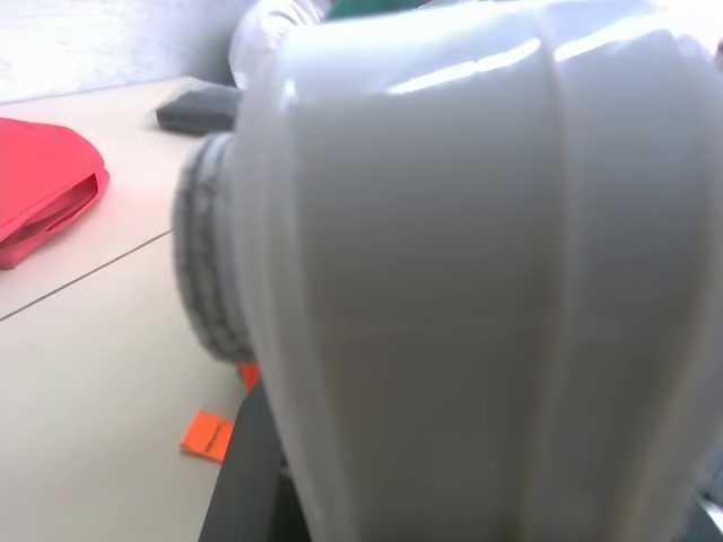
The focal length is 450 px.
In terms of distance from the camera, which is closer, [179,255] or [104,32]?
[179,255]

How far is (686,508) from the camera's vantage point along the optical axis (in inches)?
1.95

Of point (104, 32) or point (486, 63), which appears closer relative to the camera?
point (486, 63)

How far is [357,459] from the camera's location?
0.153ft

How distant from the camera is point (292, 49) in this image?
45 millimetres

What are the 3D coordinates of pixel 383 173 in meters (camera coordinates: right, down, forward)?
(0.002, -0.009, 0.041)

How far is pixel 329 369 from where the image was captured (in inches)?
1.72

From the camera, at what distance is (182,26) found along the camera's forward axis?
76.6cm

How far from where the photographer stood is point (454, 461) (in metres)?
0.047

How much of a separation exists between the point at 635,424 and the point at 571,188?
2.6 cm

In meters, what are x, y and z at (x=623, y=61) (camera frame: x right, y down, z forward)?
(0.026, -0.021, 0.044)

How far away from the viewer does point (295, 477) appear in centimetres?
5.1

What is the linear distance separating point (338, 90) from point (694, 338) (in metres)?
0.042

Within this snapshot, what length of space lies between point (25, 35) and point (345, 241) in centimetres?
75.1

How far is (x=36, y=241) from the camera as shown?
0.327 metres

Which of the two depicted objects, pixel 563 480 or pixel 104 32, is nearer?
pixel 563 480

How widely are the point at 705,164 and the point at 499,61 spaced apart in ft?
0.069
